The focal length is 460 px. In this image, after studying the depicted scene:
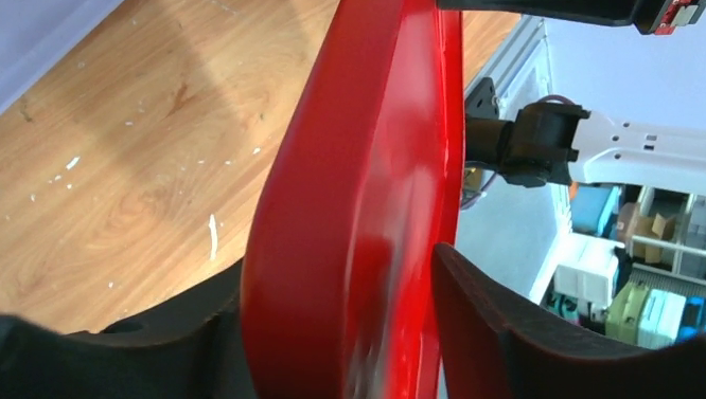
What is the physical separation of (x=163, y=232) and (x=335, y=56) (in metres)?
0.254

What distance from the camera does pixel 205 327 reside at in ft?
0.231

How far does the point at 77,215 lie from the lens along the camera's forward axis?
0.861ft

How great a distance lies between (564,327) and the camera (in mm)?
76

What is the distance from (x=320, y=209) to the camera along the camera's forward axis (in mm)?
71

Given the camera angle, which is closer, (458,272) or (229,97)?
(458,272)

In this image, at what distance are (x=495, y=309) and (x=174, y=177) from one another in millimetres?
264

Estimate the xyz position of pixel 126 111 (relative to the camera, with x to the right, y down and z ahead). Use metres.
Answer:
(-0.135, -0.052, 0.272)

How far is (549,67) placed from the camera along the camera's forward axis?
0.774 m

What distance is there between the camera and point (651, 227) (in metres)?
3.695

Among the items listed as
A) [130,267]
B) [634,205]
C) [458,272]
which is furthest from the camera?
[634,205]

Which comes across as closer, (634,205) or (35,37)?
(35,37)

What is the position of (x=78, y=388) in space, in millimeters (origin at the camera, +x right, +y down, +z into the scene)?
(-25, 17, 42)

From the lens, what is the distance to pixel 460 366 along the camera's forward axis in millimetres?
94

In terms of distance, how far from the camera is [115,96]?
0.872 ft

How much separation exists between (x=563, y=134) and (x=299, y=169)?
17.82 inches

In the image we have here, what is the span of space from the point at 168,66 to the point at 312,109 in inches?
9.51

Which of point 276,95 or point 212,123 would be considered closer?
point 212,123

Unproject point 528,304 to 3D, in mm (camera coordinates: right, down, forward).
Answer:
(34, 20, 89)

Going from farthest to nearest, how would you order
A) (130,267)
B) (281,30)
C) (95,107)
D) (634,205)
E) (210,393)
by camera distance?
(634,205), (281,30), (130,267), (95,107), (210,393)

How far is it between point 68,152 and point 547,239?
889 mm

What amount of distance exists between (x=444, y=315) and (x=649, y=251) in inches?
174.32

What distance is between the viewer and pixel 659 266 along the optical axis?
380.9cm
